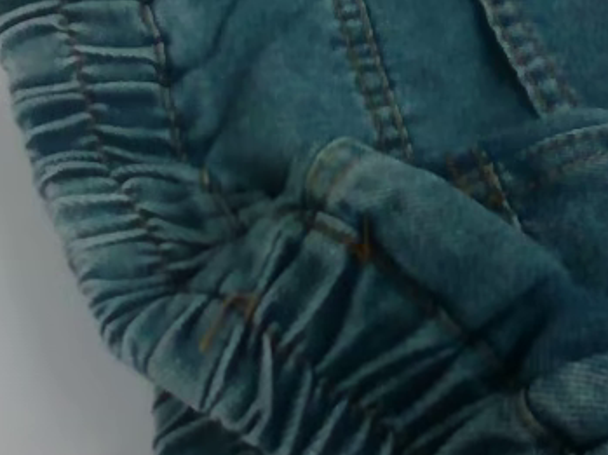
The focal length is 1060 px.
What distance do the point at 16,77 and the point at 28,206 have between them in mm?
34

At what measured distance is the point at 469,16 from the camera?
285mm

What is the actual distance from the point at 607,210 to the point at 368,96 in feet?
0.21

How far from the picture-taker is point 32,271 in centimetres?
26.7

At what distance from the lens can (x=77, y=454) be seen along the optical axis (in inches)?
9.83

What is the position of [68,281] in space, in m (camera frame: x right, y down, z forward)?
(-0.059, 0.014, 0.266)

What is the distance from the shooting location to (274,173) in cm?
26.3

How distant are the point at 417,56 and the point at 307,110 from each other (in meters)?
0.04

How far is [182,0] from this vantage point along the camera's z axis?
10.97 inches

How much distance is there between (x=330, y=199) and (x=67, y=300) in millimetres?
74

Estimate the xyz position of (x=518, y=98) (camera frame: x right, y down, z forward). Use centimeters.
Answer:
(5.6, -3.4, 27.6)

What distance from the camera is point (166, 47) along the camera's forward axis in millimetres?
277

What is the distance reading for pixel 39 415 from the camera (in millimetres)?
253

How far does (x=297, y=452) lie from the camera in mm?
229

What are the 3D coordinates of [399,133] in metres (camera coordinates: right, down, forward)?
(0.024, -0.024, 0.269)

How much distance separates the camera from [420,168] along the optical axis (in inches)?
10.40

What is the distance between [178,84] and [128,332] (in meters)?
0.07

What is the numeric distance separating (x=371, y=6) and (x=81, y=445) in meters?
0.13
